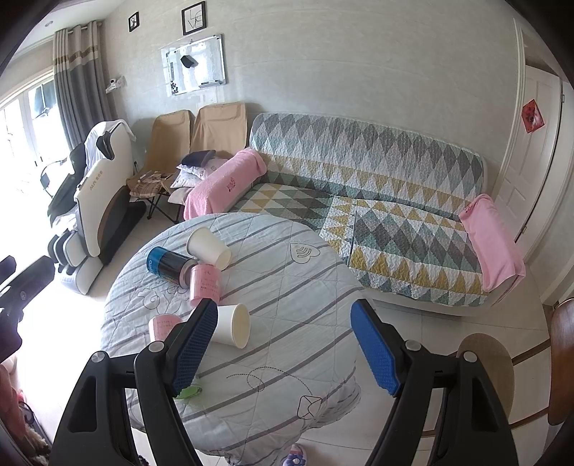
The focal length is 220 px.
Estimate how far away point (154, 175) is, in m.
1.68
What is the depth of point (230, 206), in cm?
118.5
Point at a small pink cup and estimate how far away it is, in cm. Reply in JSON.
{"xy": [206, 275], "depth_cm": 37.4}
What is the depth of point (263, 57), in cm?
106.9
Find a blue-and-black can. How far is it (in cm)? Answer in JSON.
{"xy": [172, 266], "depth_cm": 39.6}
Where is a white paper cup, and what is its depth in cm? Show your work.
Pixel: (204, 245)
Opposite edges: (189, 235), (231, 259)
Size in the image = sqrt((231 - 189)^2 + (259 - 235)^2) = 48 px
Real size ≈ 10.3 cm
Distance = focal length * real size / size in the image = 220 * 10.3 / 48 = 47.2 cm
